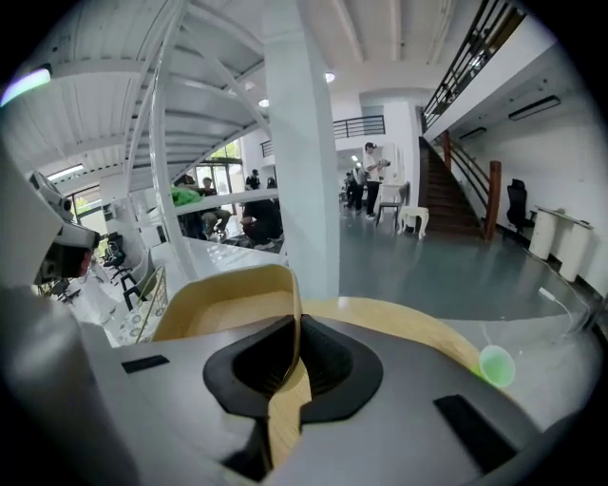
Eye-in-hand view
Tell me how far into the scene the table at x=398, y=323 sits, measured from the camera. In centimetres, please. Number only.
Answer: 28.4
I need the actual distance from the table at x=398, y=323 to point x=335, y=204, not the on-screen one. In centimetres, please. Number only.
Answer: 51.5
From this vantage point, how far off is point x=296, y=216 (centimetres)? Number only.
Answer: 63.6
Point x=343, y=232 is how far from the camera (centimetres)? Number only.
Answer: 237.3
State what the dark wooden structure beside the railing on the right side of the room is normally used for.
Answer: It is a staircase, used for walking between the lower floor and the upper level.
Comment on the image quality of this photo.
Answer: The room is brightly lit, but the image is somewhat soft, with strong fisheye distortion and dark corners.
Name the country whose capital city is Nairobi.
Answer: Nairobi is the capital of Kenya.
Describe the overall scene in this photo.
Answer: A wide-angle view shows a gripper with black fingers holding the edge of a tan, tray-like container above a work surface. Behind it is a large white room with a pale pillar, a grey floor and a staircase leading to an upper level. Several people are standing or sitting in the background.
